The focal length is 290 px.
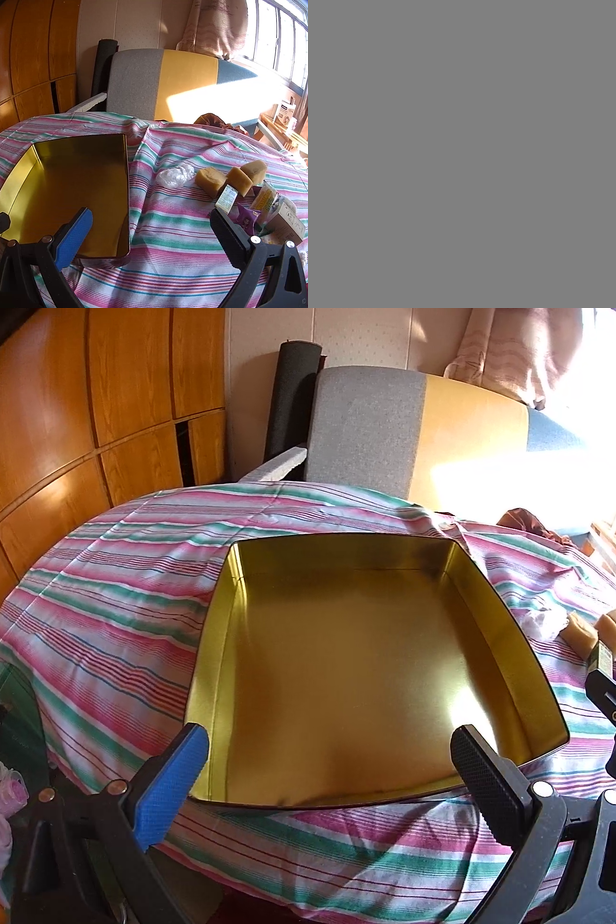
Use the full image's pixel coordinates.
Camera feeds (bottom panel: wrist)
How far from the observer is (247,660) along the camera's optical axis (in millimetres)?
265

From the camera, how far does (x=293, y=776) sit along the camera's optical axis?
0.188m

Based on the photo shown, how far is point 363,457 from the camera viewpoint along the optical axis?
35.03 inches

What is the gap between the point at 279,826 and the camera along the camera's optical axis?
16.0cm

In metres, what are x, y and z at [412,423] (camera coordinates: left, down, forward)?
(-0.331, -0.655, 0.773)

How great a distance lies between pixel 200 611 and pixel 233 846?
0.790 feet

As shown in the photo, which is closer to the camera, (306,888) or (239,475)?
(306,888)

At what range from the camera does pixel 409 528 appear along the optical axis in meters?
0.452

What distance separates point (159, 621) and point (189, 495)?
1.273 feet

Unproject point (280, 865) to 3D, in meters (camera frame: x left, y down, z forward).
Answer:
(0.022, 0.163, 0.140)

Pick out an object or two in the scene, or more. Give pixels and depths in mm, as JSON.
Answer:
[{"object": "striped tablecloth", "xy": [109, 612], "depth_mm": 320}, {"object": "empty gold tin box", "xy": [354, 677], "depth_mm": 250}]

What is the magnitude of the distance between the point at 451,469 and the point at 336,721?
37.49 inches

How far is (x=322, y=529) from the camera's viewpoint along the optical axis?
441mm

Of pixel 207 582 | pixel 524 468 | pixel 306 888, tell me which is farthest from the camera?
pixel 524 468

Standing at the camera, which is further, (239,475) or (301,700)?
(239,475)

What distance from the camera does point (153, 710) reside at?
0.224 metres

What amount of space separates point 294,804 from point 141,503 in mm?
707

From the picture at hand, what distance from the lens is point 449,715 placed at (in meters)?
0.219
